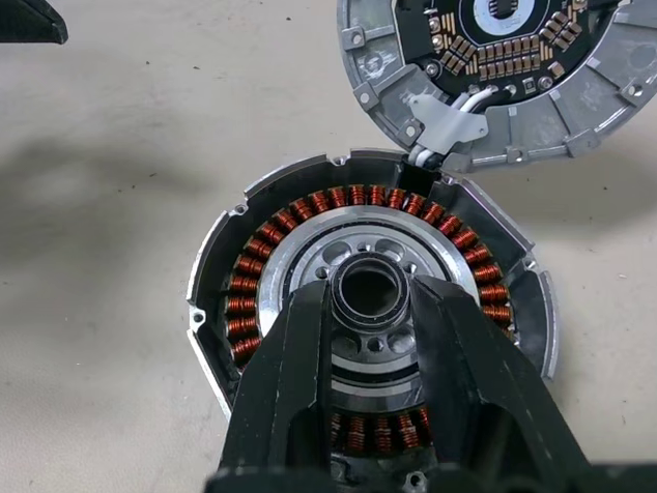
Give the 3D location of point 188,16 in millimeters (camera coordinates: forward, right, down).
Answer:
(226, -79, -129)

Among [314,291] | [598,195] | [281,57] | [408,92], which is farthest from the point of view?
[281,57]

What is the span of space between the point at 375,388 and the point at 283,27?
201mm

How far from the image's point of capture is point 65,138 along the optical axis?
7.11 inches

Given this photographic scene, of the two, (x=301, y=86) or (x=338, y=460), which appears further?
(x=301, y=86)

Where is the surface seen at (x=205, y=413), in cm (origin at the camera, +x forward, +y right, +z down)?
(12.4, -3.8, 5.2)

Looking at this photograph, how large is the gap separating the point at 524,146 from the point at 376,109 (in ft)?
0.144

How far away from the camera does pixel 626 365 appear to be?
130 mm

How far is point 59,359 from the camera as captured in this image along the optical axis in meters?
0.133

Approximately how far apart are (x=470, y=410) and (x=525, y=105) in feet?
0.297

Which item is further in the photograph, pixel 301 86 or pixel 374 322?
pixel 301 86

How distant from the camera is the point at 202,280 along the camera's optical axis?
0.115m

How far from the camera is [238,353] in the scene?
10.9 cm

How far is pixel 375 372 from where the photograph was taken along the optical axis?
0.325ft

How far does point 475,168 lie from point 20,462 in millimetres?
161

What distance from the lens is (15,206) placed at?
0.163m

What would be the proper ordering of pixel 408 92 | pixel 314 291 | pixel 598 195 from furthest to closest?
1. pixel 598 195
2. pixel 408 92
3. pixel 314 291

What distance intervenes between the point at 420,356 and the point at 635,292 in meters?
0.099

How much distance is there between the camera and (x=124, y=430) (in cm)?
12.2

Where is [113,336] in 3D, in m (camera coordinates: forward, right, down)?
(0.137, -0.073, 0.031)

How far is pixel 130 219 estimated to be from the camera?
0.160 meters

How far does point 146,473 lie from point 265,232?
0.257 feet

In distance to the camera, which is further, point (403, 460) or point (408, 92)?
point (408, 92)
